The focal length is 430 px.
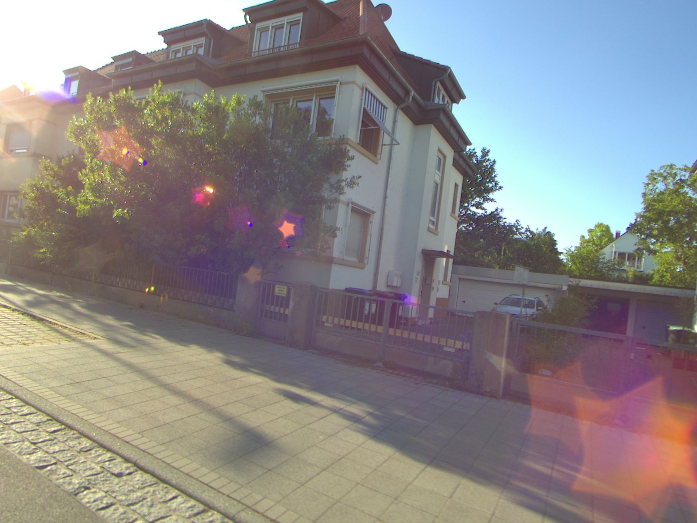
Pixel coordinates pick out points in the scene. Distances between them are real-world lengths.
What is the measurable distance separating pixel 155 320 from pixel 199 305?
929mm

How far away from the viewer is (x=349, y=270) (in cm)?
1197

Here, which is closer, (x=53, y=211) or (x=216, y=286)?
(x=216, y=286)

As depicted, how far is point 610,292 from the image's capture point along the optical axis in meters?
23.0

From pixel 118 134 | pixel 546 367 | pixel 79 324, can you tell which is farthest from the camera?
pixel 118 134

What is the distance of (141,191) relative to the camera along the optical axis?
10.2m

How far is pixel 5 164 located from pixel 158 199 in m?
15.5

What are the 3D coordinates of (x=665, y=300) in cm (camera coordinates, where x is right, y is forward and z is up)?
(1559, 2191, -187)

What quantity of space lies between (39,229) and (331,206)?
31.5ft

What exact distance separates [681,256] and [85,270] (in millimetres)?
35602

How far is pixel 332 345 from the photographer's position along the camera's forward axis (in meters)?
7.74

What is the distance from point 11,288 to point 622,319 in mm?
27443

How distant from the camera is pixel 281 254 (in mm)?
11892

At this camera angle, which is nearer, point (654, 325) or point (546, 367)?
point (546, 367)

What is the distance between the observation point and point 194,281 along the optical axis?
9.50 metres

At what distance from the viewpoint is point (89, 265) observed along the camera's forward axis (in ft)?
39.0

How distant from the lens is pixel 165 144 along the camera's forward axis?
31.4 ft

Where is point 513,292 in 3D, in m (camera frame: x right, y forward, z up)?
(8.88, 23.64, -1.62)

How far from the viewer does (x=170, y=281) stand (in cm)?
1125

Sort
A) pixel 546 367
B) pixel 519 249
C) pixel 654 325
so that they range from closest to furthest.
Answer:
pixel 546 367 → pixel 654 325 → pixel 519 249

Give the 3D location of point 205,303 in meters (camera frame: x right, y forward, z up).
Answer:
(-3.15, 9.29, -0.89)

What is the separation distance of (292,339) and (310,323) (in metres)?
0.44

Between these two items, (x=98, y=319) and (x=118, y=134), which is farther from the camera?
(x=118, y=134)
